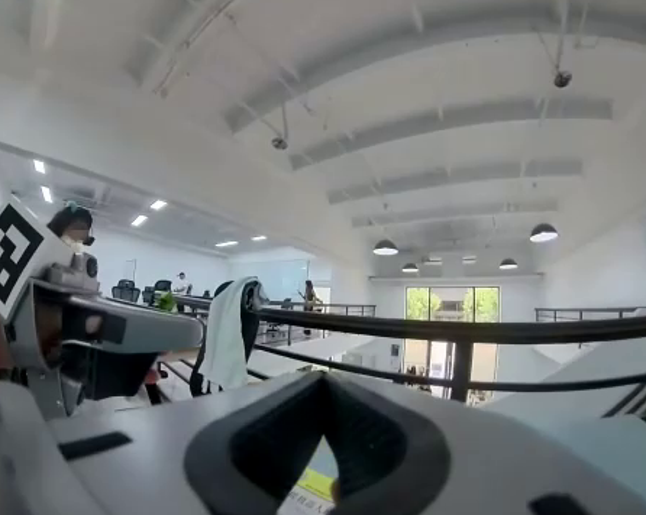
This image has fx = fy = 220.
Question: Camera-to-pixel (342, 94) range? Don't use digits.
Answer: Two hundred sixty-nine centimetres

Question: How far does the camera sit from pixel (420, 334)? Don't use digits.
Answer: Seventy-six centimetres

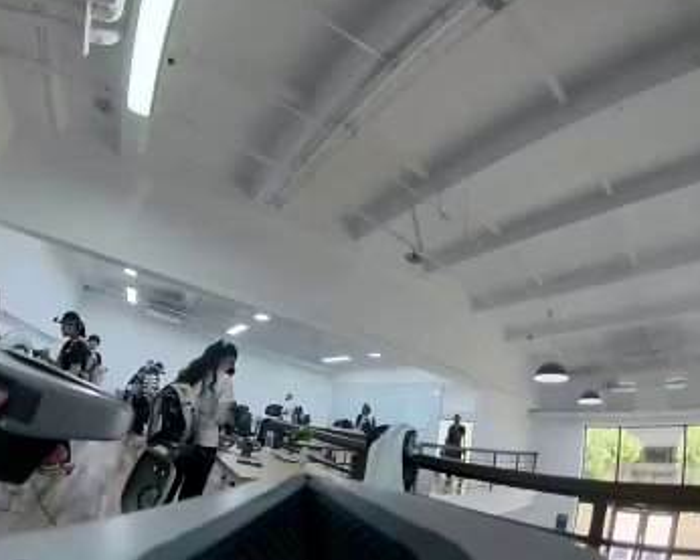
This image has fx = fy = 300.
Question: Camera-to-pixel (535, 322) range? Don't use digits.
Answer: Five hundred seventy-two centimetres

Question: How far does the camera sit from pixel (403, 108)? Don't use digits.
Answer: Two hundred sixty-six centimetres

